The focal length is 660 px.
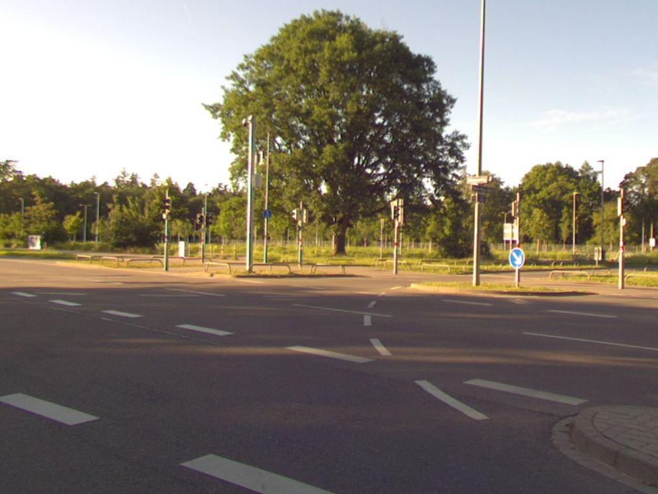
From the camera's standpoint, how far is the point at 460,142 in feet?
174

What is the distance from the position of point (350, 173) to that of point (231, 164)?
13.7m

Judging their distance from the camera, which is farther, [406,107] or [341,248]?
[341,248]

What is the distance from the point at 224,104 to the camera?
56164mm

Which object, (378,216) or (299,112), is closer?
(299,112)

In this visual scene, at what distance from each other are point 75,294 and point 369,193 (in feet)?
135

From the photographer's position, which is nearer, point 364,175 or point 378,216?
point 364,175

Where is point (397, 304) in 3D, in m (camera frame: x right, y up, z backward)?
(1.57, -1.26, -14.79)

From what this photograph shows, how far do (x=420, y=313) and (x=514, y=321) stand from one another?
2030mm

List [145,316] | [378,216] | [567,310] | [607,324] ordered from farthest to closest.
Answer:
[378,216]
[567,310]
[145,316]
[607,324]

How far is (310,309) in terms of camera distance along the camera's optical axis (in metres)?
13.6

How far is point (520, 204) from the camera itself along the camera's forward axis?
25.5 m

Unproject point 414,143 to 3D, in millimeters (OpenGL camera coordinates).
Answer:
(6736, 7850, -50390)

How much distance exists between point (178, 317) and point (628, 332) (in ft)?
25.2

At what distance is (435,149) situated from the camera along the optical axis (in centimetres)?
5134

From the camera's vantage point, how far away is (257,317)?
12398 mm

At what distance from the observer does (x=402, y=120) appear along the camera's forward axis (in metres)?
47.8

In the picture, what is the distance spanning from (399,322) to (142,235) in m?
50.9

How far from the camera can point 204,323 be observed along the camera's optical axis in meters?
11.4

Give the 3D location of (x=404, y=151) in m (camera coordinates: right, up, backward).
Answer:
(6.40, 7.78, -54.45)

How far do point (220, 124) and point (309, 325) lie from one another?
4807 centimetres

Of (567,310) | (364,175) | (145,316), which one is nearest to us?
(145,316)

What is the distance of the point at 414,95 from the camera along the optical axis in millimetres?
48505
